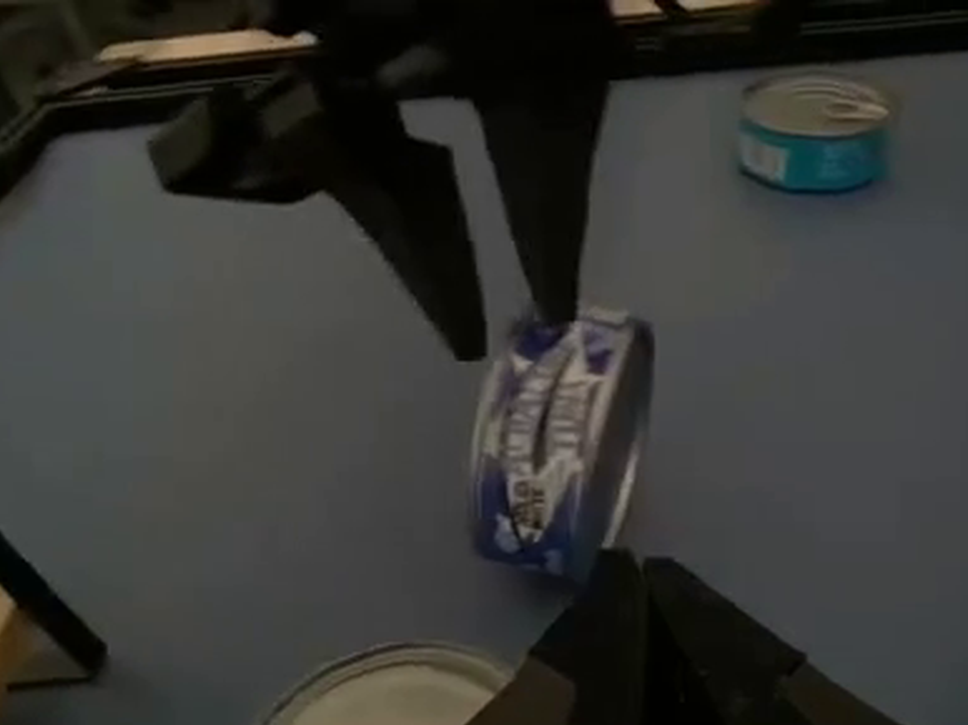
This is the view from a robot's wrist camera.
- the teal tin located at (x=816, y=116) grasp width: 7.6 centimeters
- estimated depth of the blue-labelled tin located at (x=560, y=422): 23.2 centimeters
